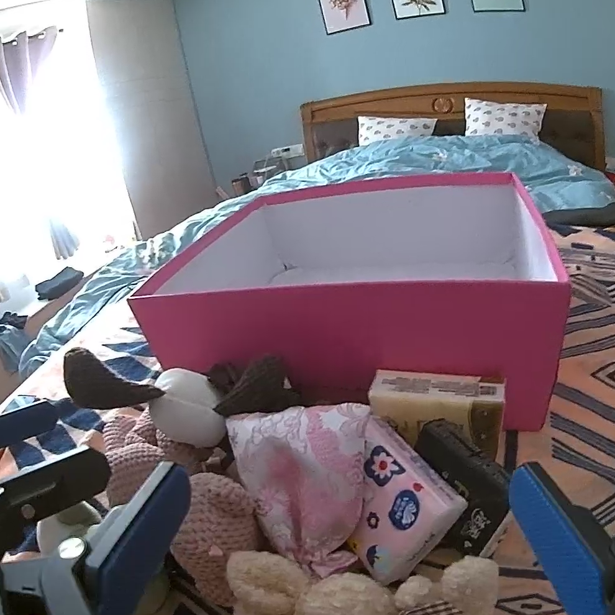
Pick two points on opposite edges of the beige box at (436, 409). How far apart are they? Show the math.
True size ≈ 7.2 cm
Opposite edges: (368, 397), (502, 422)
Size in the image = √((502 - 368)² + (422 - 397)²) = 136 px
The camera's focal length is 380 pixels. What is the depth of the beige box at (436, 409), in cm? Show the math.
Distance = focal length × true size / size in the image = 380 × 7.2 / 136 = 20.1 cm
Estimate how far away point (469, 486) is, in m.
0.160
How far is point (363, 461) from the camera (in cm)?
16.6
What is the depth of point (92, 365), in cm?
15.6
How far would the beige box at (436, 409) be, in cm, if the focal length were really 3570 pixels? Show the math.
Distance = focal length × true size / size in the image = 3570 × 7.2 / 136 = 189.0 cm
